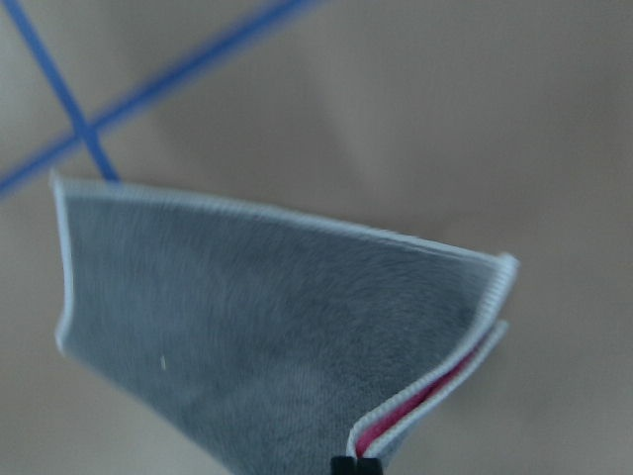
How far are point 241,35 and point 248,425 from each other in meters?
0.208

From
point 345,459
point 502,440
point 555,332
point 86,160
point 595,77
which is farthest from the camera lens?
point 86,160

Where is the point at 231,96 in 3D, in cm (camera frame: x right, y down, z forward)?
(-4.1, -6.7, 22.0)

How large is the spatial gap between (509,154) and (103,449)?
1.111ft

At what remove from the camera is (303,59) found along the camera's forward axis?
20.6 centimetres

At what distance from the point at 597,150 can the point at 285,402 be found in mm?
196

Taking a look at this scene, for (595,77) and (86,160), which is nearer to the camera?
(595,77)

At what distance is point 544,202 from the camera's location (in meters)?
0.195

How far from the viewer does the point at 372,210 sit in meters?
0.218

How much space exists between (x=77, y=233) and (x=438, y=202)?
212mm

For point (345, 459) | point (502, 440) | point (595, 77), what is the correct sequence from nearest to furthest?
point (345, 459) → point (595, 77) → point (502, 440)

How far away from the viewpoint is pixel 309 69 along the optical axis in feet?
0.679

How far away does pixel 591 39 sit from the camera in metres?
0.172

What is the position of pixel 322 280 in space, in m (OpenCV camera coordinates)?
(0.003, 0.023, 0.235)

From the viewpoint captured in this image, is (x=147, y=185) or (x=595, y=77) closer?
(x=595, y=77)

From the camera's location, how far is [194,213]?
9.70 inches

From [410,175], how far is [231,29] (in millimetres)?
107

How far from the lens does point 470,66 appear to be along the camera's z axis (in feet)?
0.617

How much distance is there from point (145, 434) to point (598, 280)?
0.293m

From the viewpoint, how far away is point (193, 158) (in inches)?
9.28

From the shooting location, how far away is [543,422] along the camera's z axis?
0.225m

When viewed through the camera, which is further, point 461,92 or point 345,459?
point 461,92

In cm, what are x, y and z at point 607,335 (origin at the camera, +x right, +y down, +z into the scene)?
(13.1, 4.5, 20.4)
